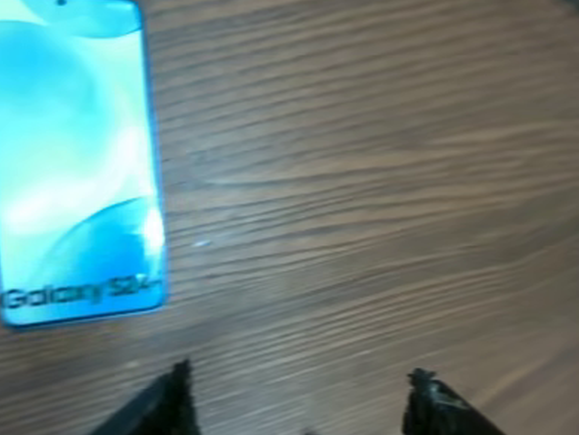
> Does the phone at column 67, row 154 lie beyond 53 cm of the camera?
no
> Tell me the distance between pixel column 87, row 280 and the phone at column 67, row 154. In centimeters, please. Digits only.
6.0
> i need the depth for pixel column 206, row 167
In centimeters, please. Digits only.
26.2
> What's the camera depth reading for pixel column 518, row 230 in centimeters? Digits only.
33.0
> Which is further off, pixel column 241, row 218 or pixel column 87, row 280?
pixel column 241, row 218
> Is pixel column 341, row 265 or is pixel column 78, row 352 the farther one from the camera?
pixel column 341, row 265
